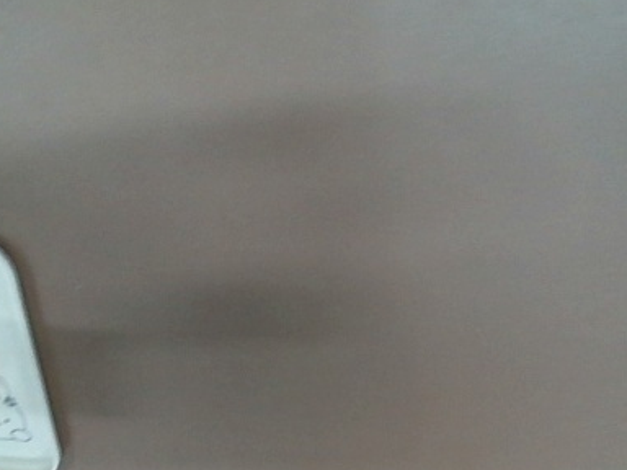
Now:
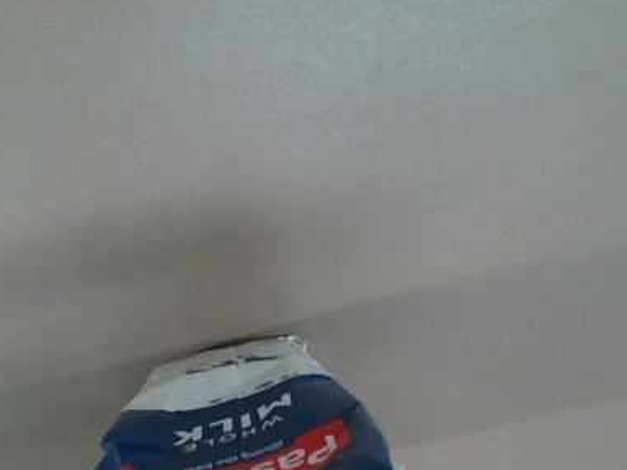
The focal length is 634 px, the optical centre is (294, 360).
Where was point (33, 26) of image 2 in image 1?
[540, 4]
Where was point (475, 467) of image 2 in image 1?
out of view
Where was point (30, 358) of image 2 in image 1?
[441, 257]
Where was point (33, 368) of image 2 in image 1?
[441, 265]
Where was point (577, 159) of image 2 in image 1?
out of view
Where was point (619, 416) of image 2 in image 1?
out of view
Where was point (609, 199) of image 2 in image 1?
out of view
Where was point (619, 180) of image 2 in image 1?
out of view
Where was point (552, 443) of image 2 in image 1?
out of view
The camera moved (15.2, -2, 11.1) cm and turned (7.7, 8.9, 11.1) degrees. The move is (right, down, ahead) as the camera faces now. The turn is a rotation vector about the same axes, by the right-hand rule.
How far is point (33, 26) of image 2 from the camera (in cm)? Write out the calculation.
Match in image 1: (540, 4)
Lens distortion: small
Without the rotation = (540, 4) rotated by (-7.7, -8.9, -11.1) degrees = (364, 92)
Disparity in x = 364 - 33 = 331 px
Pixels from centre = 364 - 294 = 70 px
Depth = (focal length * move right - pixels from centre * move ahead) / disparity = (634 * 15.2 - 70 * 11.1) / 331 = (9636.8 - 777) / 331 = 8859.8 / 331 = 26.8 cm
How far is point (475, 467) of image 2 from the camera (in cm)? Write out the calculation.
Match in image 1: out of view, so can't triangulate
Estimated depth ~ 33.9 cm
